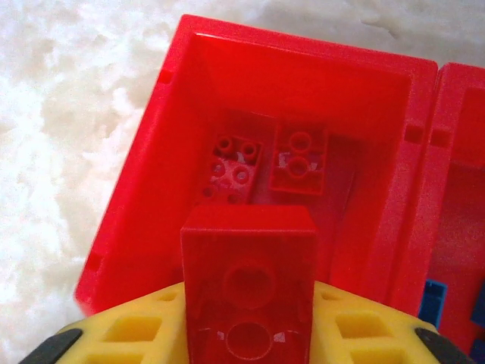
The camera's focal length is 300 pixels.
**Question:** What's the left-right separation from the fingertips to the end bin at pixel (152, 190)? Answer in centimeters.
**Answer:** 4.4 centimeters left.

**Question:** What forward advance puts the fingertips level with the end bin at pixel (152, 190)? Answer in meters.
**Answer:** 0.061 meters.

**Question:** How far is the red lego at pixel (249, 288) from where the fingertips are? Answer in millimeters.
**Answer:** 24 millimeters.

